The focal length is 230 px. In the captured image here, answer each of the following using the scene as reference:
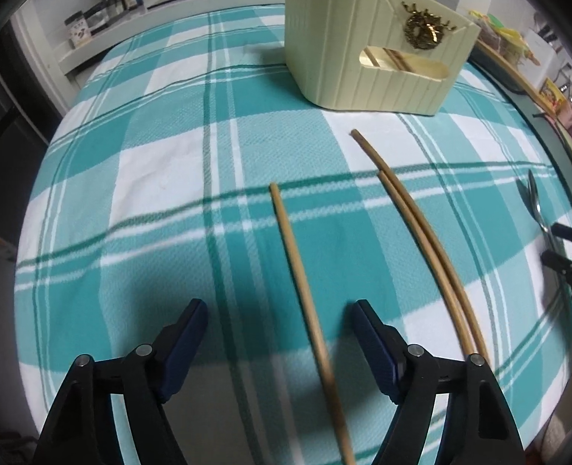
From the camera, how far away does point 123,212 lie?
134 millimetres

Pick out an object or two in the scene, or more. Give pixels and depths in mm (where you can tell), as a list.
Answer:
- cream utensil holder (375,55)
- single wooden chopstick (302,289): 121 mm

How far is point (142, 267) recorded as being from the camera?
0.12 meters

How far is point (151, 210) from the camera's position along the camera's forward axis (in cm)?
13.5

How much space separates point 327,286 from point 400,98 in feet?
0.58

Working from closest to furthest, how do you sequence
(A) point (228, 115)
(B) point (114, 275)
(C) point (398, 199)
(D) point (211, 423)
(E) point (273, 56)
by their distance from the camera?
1. (D) point (211, 423)
2. (B) point (114, 275)
3. (C) point (398, 199)
4. (A) point (228, 115)
5. (E) point (273, 56)

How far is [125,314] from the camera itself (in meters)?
0.11

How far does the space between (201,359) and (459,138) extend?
11.63 inches

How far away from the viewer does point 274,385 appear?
0.10m

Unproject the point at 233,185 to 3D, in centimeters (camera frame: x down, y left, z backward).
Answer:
(-3.0, 3.3, -14.5)

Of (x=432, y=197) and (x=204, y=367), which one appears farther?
(x=432, y=197)

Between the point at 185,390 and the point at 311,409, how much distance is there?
6.8 centimetres

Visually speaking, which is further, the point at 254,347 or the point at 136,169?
the point at 136,169

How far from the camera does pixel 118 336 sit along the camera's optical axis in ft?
0.34

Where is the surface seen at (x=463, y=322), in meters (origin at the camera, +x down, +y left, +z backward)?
(0.056, -0.116, -0.110)

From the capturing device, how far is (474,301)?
117 mm

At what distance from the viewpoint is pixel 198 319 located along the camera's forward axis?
0.325ft
